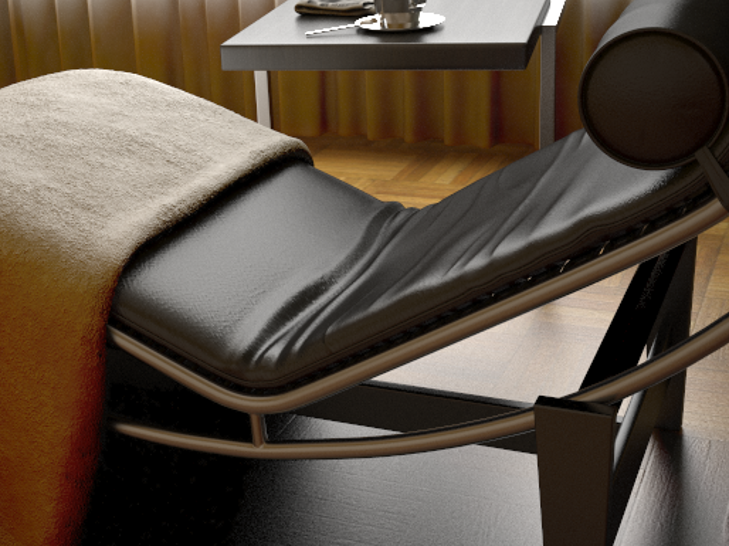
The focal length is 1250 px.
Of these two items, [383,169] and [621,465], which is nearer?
[621,465]

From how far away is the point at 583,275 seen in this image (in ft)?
3.91

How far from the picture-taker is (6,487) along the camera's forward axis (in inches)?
59.8

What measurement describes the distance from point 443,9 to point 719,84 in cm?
119

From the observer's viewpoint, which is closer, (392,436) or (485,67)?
(392,436)

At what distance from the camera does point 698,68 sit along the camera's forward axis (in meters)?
1.10

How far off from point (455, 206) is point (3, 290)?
61cm

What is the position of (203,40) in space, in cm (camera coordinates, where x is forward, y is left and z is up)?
(333, 43, 63)

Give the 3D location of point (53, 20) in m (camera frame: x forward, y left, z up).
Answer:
(3.47, 0.88, 0.72)

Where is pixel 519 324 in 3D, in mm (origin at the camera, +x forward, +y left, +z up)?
(2232, -269, -88)

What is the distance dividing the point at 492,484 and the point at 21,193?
0.75 meters

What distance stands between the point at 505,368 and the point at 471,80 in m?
1.19

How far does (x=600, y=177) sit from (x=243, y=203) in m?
0.56

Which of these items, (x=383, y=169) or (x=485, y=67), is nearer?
(x=485, y=67)

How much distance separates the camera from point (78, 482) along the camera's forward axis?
146 cm

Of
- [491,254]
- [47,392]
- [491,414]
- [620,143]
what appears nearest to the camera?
[620,143]

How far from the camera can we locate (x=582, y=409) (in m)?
1.22

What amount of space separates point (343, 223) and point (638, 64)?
70 cm

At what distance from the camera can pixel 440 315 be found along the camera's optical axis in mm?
1278

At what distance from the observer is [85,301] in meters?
1.40

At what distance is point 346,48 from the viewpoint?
2.00m

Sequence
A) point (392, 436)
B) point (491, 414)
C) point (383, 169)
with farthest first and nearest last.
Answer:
point (383, 169) → point (491, 414) → point (392, 436)

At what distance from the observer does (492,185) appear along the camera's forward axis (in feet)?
5.52
